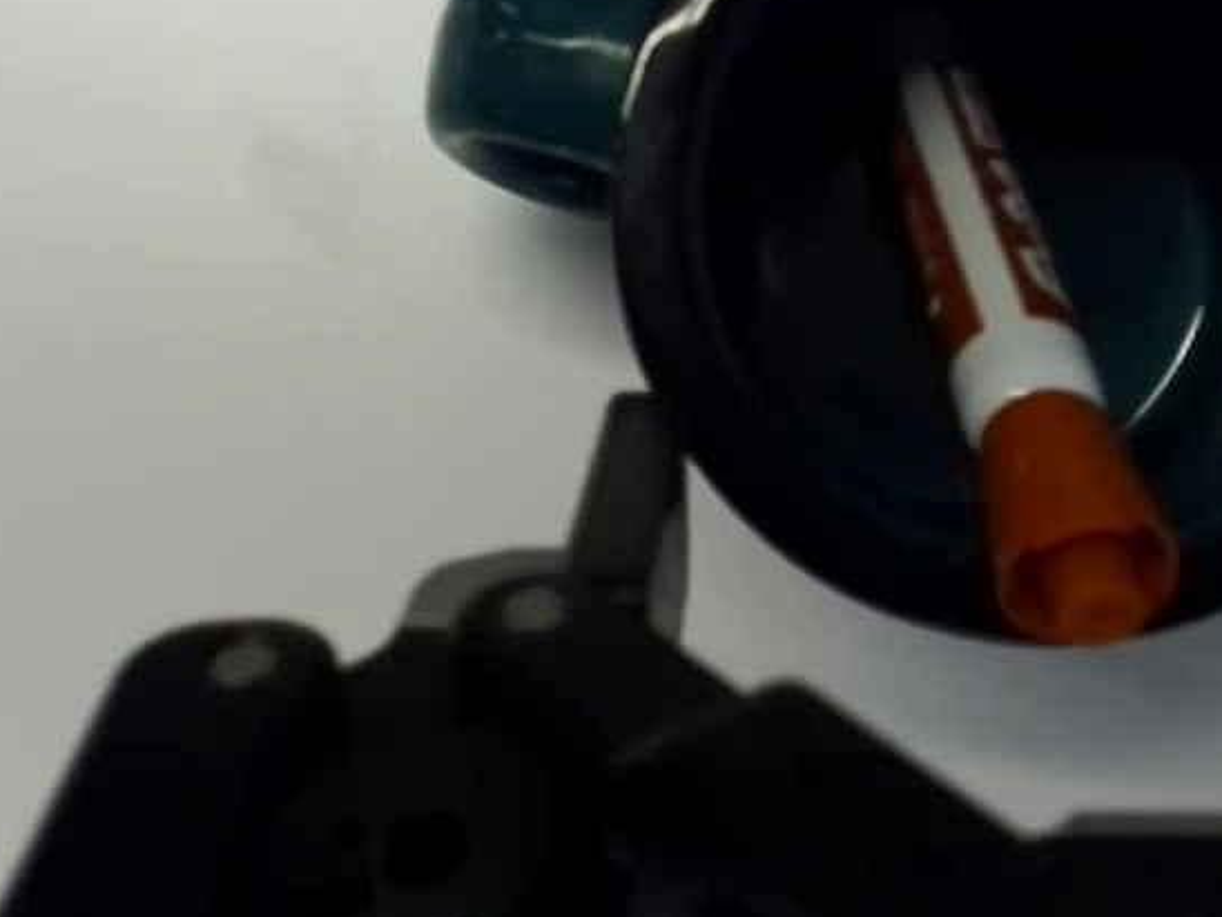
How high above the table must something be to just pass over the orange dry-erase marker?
0.11 meters

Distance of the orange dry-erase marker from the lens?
0.17 meters

